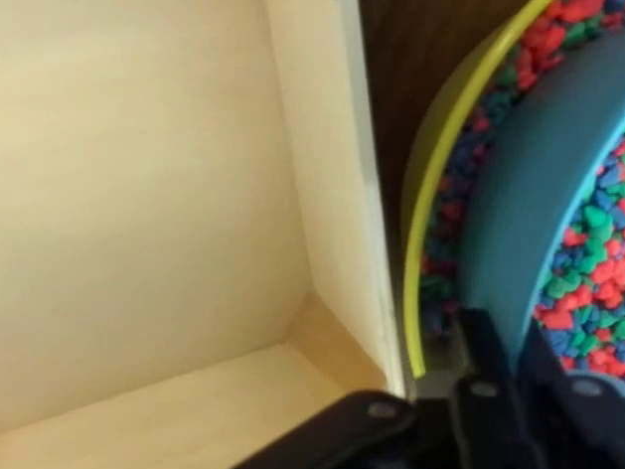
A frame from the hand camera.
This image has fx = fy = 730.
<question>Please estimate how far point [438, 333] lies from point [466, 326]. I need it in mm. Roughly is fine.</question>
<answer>About 48 millimetres apart.</answer>
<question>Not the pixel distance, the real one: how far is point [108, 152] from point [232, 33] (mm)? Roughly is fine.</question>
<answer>I get 46 millimetres.</answer>
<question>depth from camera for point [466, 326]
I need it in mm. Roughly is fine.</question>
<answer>That's 155 millimetres.</answer>
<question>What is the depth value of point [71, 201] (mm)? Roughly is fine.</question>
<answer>201 millimetres, roughly.</answer>
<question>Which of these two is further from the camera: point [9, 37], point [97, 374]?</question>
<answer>Point [97, 374].</answer>
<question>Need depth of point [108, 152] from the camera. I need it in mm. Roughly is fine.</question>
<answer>About 200 millimetres from the camera.</answer>
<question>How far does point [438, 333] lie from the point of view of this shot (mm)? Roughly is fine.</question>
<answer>Point [438, 333] sits about 203 millimetres away.</answer>
